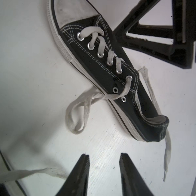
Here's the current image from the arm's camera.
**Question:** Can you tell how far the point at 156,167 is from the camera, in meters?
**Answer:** 0.209 m.

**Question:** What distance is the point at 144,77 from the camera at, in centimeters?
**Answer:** 22.3 cm.

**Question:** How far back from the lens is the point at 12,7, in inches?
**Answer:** 6.0 in.

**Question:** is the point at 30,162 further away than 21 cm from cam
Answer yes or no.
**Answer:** No.

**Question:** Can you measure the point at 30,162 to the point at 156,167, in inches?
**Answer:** 8.4 in.

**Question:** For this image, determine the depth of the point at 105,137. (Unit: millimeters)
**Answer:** 179 mm.

